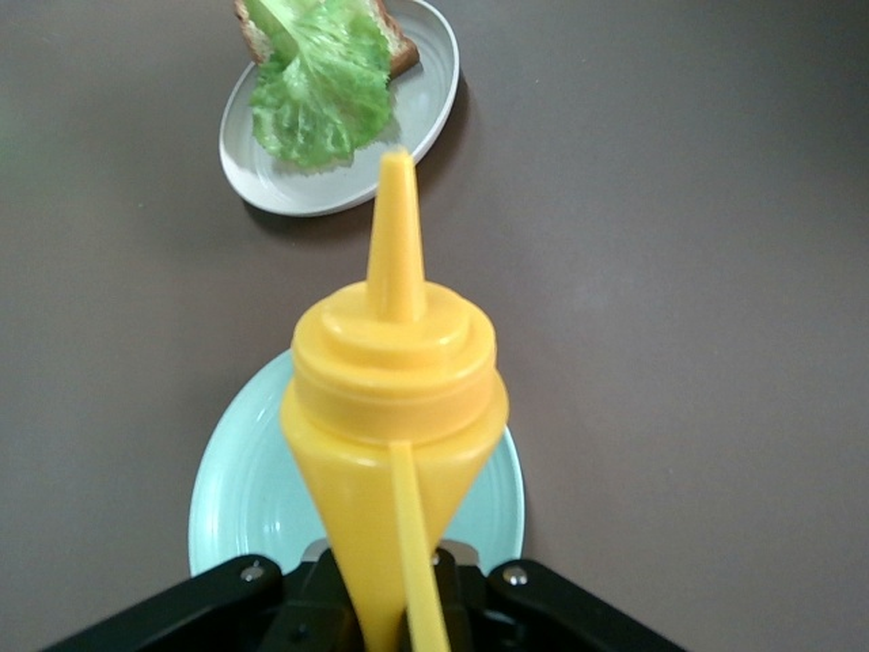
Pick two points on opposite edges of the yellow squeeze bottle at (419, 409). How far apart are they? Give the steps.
Real span ≈ 3.7 cm
Edges: (294, 378), (502, 430)
Span in pixels = √((502 - 294)² + (430 - 378)²) = 214 px
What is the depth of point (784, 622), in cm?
22.4
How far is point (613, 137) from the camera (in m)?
0.329
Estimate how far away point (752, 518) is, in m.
0.240
